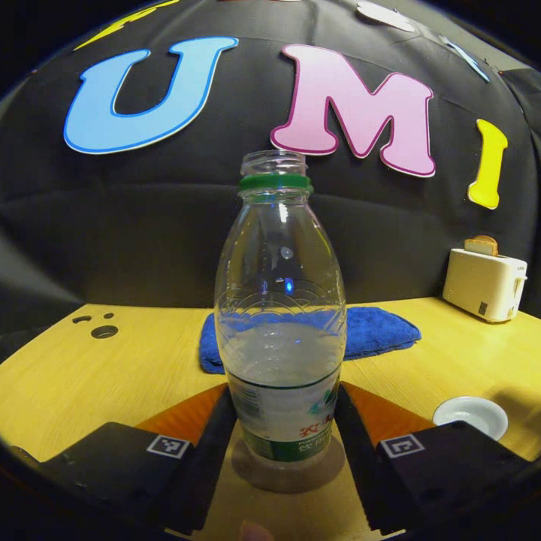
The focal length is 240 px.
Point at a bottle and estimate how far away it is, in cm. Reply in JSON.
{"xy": [280, 297], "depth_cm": 8.4}
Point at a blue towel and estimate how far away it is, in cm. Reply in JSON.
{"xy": [380, 333], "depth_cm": 33.7}
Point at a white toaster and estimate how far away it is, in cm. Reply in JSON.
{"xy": [484, 276], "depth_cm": 39.1}
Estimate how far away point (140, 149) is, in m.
0.28
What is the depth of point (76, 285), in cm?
36.2
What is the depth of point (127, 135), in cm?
25.6
